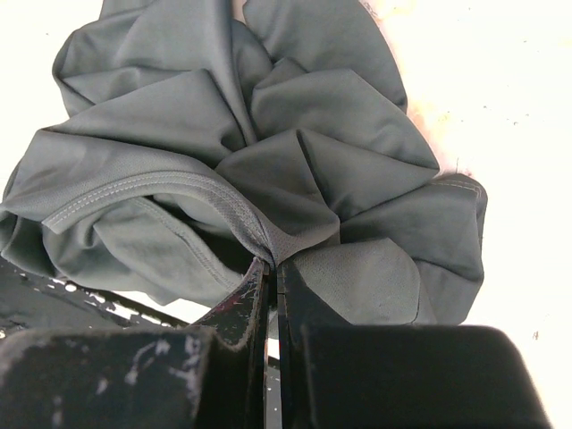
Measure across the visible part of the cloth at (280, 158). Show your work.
Real size ≈ 26.1 cm
Edges: (28, 149), (437, 164)
Size in pixels = √((437 − 28)² + (164 − 149)²) = 409 px
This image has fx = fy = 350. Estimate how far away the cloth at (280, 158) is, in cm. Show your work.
Depth = focal length × real size ÷ size in pixels = 350 × 26.1 ÷ 409 = 22.3 cm
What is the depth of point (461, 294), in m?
0.23
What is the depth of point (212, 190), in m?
0.16
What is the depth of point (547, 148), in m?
0.22
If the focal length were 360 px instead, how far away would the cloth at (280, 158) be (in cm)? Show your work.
Depth = focal length × real size ÷ size in pixels = 360 × 26.1 ÷ 409 = 23.0 cm
